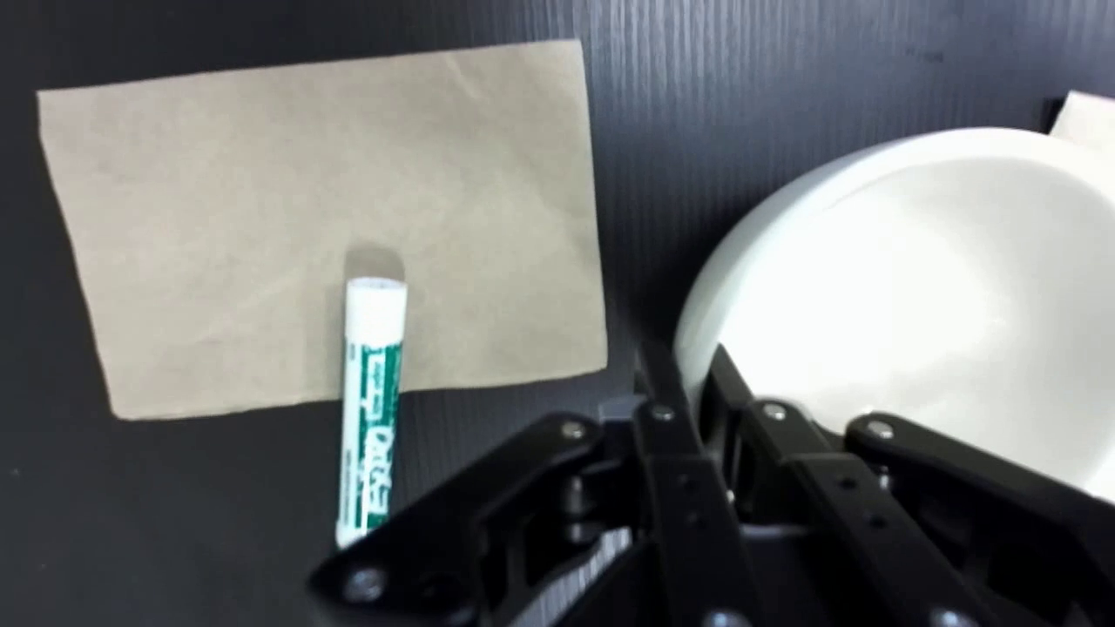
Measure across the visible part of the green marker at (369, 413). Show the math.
Physical size ~ 1.7 cm
Opposite edges: (342, 411), (396, 415)
Size in the image = sqrt((396 - 342)**2 + (415 - 411)**2) = 54 px
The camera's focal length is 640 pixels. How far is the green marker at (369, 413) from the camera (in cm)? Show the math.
Depth = focal length * physical size / size in the image = 640 * 1.7 / 54 = 20.1 cm
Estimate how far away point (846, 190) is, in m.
0.139
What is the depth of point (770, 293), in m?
0.181
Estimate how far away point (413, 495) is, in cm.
22.9
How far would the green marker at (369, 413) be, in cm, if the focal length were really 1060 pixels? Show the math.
Depth = focal length * physical size / size in the image = 1060 * 1.7 / 54 = 33.4 cm
